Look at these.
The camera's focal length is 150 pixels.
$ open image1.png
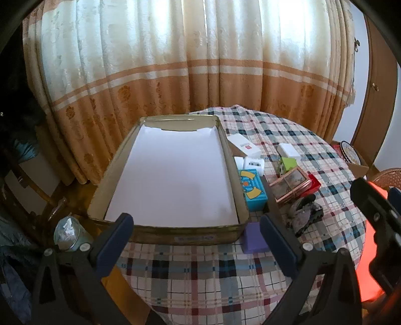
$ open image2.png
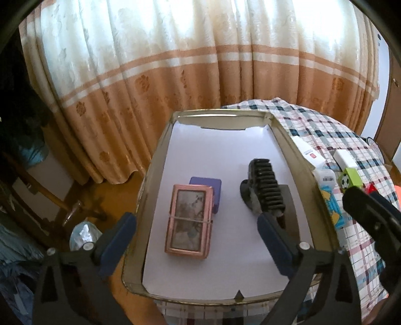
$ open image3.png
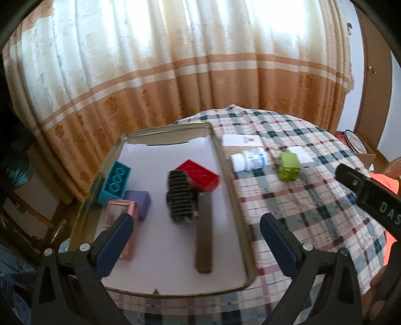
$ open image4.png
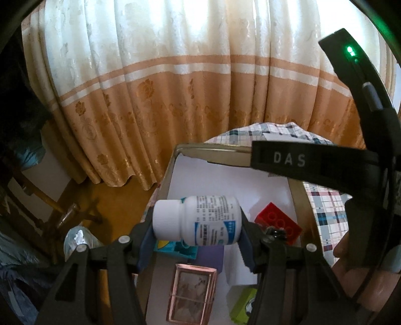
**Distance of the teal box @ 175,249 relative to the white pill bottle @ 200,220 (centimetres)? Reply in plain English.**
Best guess: 6.6 cm.

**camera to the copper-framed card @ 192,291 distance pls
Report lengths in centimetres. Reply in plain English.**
The camera is 11.3 cm from the copper-framed card @ 192,291.

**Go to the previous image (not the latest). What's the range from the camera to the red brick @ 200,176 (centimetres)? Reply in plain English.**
The depth is 21.7 cm.

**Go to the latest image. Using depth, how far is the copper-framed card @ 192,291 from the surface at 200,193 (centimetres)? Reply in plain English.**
Best guess: 13.9 cm.

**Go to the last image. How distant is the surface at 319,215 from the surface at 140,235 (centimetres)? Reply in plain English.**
Looks like 27.0 cm.

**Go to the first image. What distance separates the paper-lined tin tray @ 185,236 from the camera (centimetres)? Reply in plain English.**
I'd say 15.8 cm.

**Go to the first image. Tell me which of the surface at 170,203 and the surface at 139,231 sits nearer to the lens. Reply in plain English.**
Closer: the surface at 139,231

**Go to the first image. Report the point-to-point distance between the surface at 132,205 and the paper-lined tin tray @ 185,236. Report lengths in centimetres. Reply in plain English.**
10.4 cm or so.

